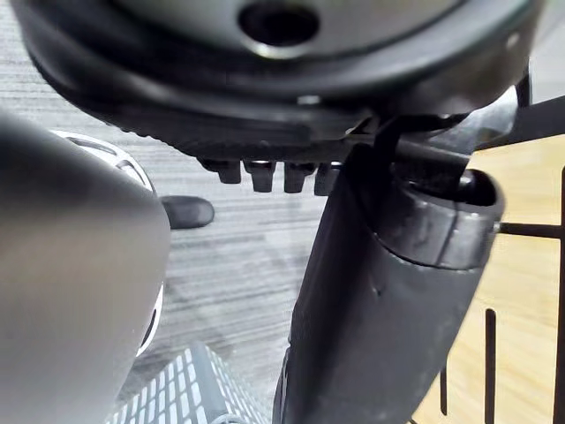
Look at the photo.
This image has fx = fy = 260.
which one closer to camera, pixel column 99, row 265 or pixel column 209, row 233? pixel column 99, row 265
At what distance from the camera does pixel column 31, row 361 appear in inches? 3.9 in
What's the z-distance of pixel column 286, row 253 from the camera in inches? 26.9 in
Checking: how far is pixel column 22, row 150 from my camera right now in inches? 2.8 in
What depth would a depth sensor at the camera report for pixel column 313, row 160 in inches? 3.6 in
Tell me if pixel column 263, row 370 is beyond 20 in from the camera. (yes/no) yes
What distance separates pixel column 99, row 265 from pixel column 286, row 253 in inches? 23.3 in
